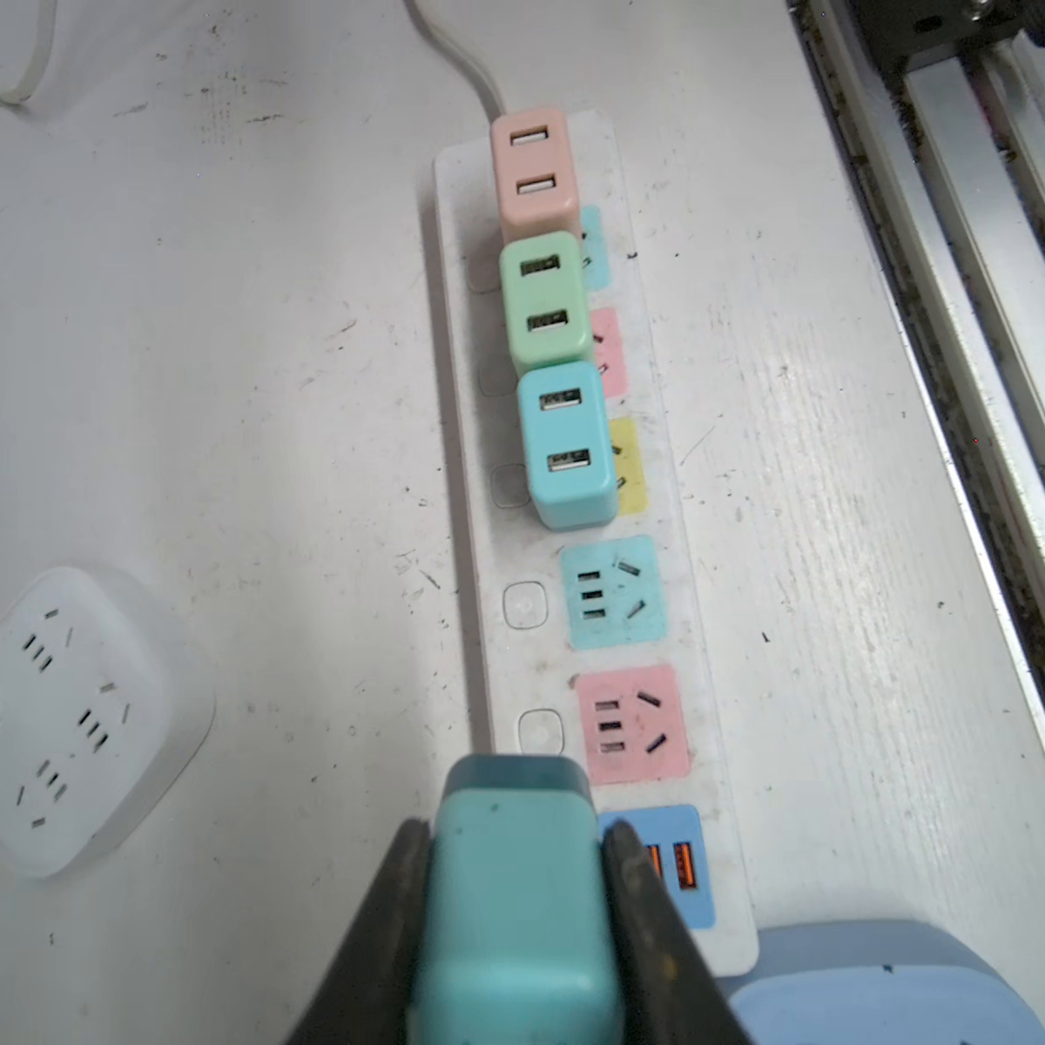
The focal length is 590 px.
width of the pink socket more than 0.7 inches?
A. Yes B. No

A

quick depth q: does the teal plug need to go farther from the cam or closer to the cam to get to the white power strip?
A. farther B. closer

A

Destination is the pink socket. Moving the teal plug there: closer to the camera or farther from the camera?
A. farther B. closer

A

